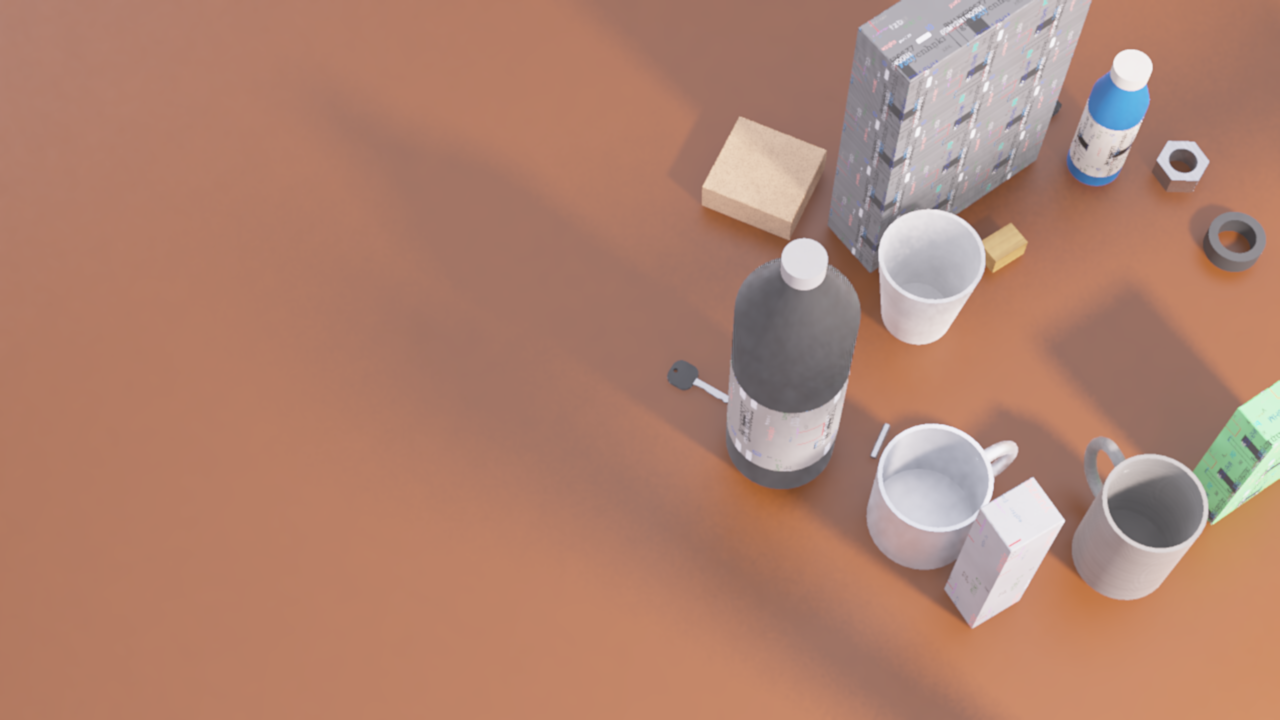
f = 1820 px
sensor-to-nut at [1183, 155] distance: 1.57 meters.
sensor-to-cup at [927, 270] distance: 1.51 meters.
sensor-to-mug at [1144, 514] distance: 1.44 meters.
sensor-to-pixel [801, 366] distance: 1.25 meters.
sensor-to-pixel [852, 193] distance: 1.47 meters.
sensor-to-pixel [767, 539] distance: 1.44 meters.
